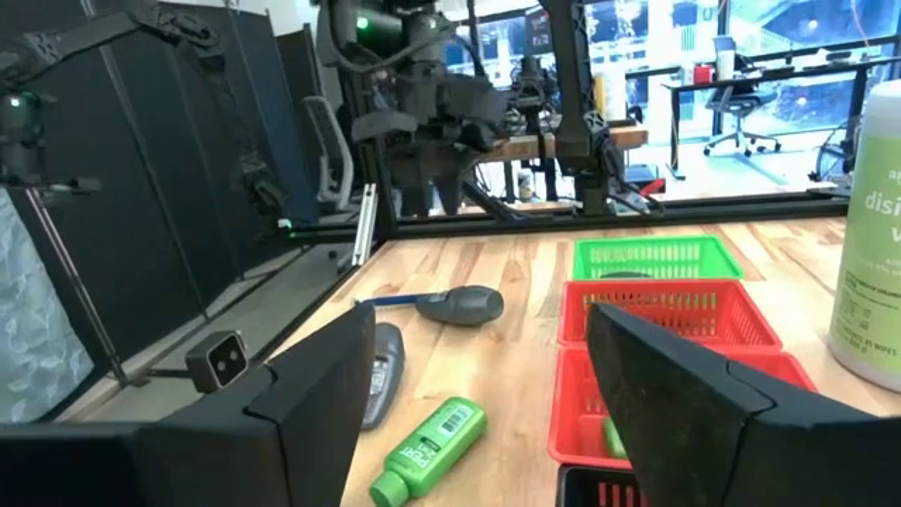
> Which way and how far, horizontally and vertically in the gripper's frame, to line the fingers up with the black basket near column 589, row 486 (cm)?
6.5 cm to the right, then 14.7 cm down.
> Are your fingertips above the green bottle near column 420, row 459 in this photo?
Yes.
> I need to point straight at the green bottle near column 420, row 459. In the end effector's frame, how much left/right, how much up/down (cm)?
2.9 cm to the left, then 18.2 cm down.
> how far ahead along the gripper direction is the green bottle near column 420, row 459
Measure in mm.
142 mm.
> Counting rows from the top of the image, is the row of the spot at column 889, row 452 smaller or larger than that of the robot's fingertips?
Larger.
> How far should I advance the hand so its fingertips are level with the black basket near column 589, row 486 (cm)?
8.8 cm.
